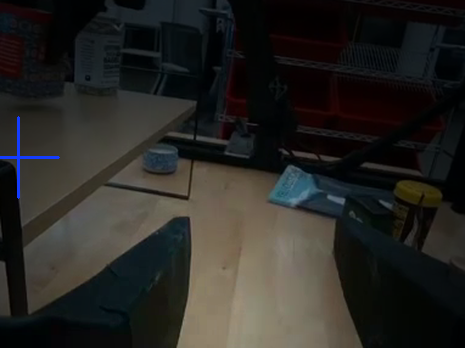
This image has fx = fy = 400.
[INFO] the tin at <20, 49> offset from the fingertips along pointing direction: 269 millimetres
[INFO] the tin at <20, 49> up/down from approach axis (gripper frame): 36 millimetres up
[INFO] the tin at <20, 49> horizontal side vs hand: Left
